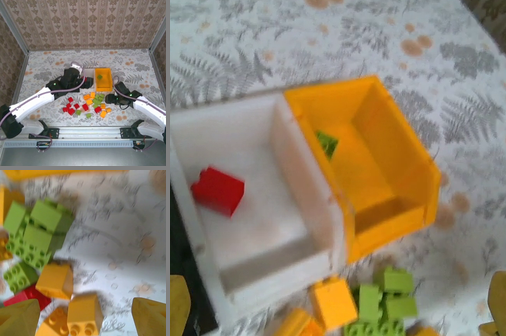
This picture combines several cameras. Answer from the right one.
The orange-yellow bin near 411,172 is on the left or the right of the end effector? Right.
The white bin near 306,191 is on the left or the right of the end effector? Left.
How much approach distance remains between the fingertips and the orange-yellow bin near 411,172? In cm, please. About 23.8 cm.
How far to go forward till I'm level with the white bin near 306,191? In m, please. About 0.190 m.
